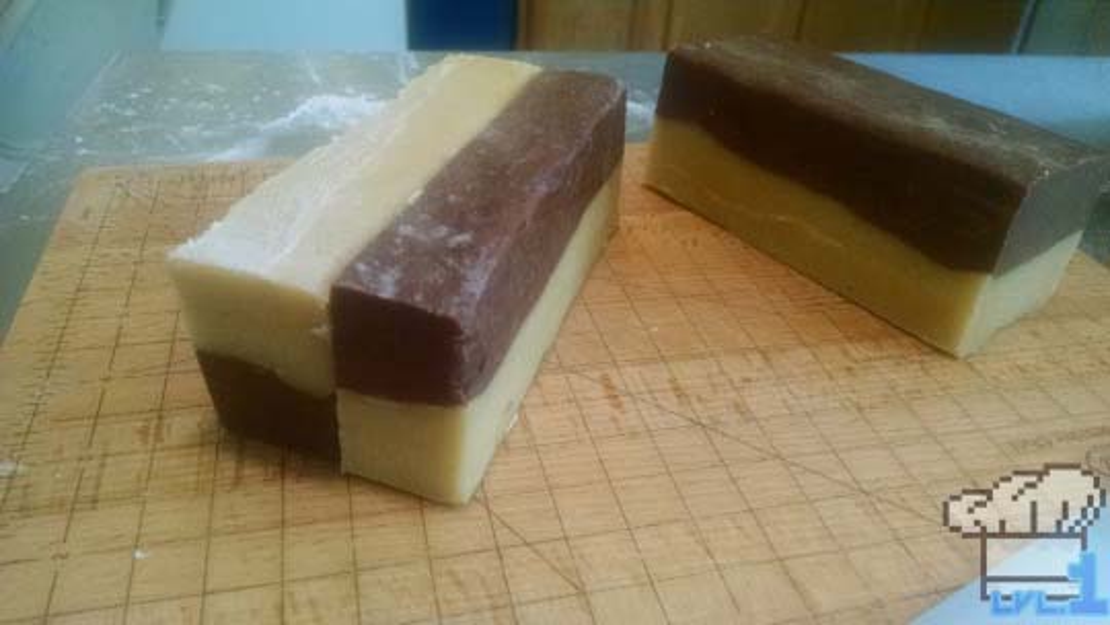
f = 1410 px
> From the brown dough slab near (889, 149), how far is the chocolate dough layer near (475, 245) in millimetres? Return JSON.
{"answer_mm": 137}
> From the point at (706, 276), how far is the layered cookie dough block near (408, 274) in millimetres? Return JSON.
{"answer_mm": 131}
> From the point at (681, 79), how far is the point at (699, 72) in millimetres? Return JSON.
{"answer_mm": 9}
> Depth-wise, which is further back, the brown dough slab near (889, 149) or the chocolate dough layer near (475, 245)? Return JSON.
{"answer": "brown dough slab"}
